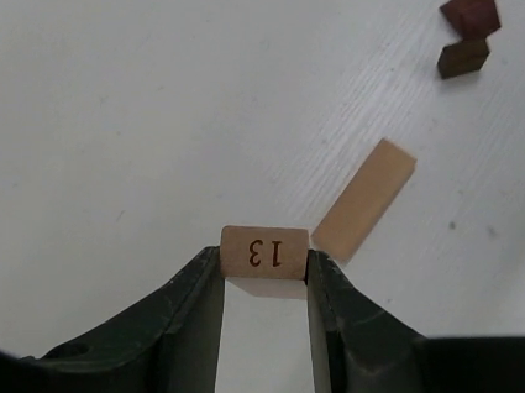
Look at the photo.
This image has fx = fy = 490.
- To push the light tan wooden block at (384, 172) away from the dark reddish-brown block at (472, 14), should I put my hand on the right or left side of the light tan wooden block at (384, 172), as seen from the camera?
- Right
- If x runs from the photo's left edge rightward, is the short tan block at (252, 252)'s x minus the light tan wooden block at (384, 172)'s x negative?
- Yes
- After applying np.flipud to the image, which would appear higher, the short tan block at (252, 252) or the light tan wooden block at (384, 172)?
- The short tan block
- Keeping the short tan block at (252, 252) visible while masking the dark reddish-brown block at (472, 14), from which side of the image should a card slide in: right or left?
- Right
